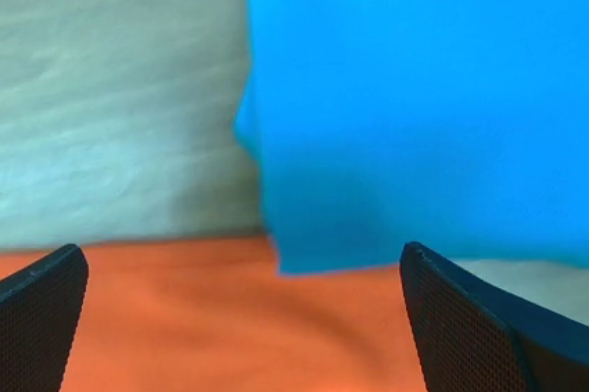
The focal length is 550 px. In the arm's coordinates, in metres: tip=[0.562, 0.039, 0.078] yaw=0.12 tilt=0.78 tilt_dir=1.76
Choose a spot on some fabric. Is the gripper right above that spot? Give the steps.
Fabric: pixel (474, 21)
Where the gripper would land: (255, 222)
Offset right in the picture ≈ 0.071 m
Offset up in the picture ≈ 0.067 m
Picture right, in the arm's axes = (cos(yaw), sin(yaw)) = (cos(0.12), sin(0.12)) = (0.993, 0.120)
Picture up, in the arm's axes = (-sin(yaw), cos(yaw)) = (-0.120, 0.993)
Move = offset right × picture right + offset up × picture up = 0.071 × (0.993, 0.120) + 0.067 × (-0.120, 0.993) = (0.062, 0.075) m
Goal = tip + move = (0.562, 0.039) + (0.062, 0.075) = (0.624, 0.114) m
Length of the move = √(0.062² + 0.075²) = 0.097 m
Lined up (within 0.02 m)? 0.097 ≥ 0.02, so no
